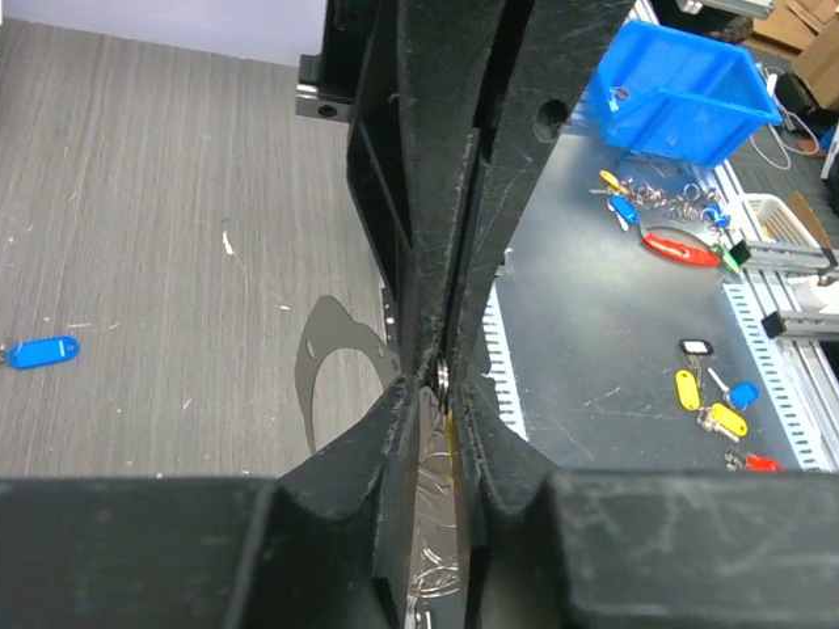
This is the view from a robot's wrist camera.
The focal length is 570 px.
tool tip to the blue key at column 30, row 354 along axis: 18 cm.
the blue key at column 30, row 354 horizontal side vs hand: Left.
